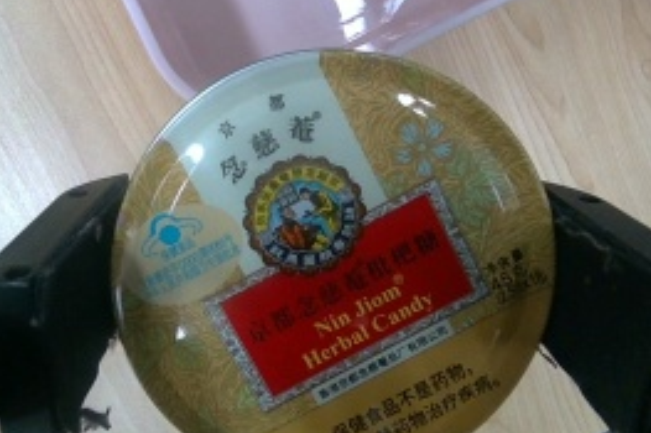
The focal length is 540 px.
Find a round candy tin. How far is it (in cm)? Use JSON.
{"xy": [332, 256], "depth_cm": 7.7}
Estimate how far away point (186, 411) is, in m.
0.079
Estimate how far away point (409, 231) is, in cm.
7.7
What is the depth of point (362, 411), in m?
0.080
